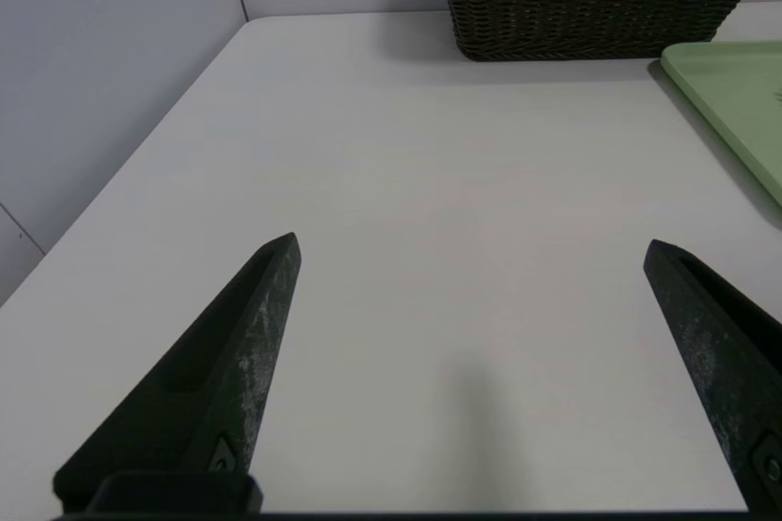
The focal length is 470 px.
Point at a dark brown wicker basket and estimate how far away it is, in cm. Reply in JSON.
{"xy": [509, 30], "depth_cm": 41.3}
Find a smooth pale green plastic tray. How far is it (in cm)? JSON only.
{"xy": [737, 78], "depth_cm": 39.6}
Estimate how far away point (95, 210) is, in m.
0.30
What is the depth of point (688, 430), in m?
0.18
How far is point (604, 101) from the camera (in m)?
0.38
